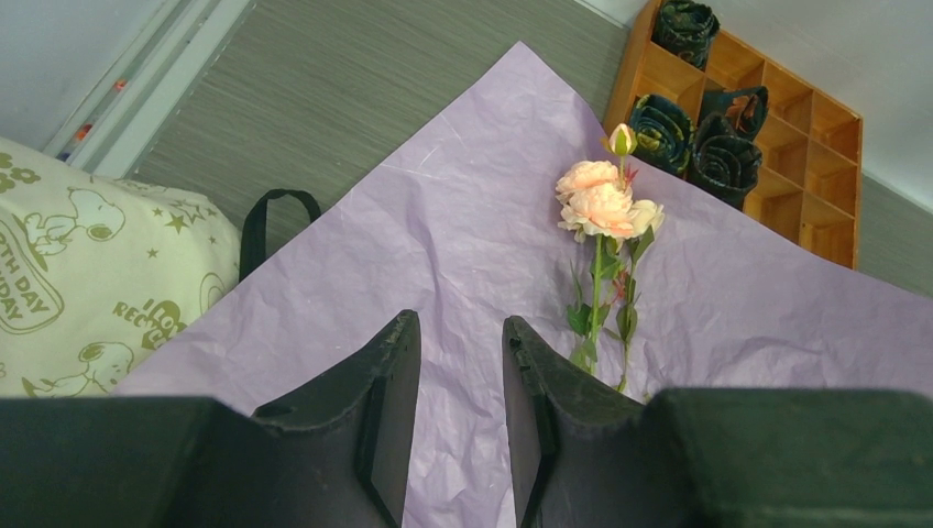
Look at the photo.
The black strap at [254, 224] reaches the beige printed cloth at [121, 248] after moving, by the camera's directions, 4 centimeters left, 2 centimeters down and 9 centimeters back.
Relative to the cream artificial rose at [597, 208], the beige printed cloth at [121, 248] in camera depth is closer.
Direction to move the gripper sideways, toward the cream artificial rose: right.
